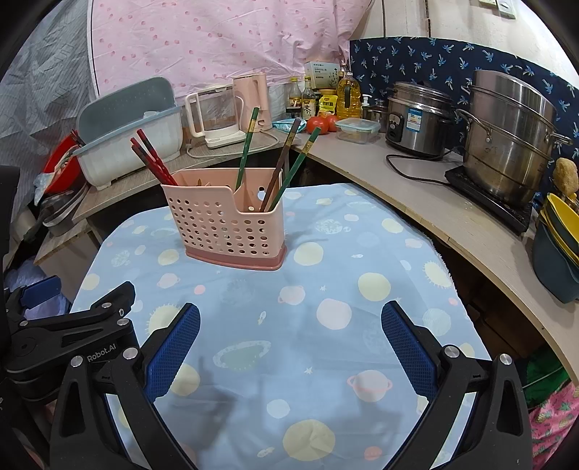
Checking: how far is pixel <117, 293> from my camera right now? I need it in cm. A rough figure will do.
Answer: 11 cm
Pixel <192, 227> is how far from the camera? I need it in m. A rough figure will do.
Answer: 0.33 m
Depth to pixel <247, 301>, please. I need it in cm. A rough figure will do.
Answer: 31 cm
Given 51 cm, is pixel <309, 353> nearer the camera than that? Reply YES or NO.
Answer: YES
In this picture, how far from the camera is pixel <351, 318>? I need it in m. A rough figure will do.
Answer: 0.28 m
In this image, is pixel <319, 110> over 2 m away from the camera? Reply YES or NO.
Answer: NO
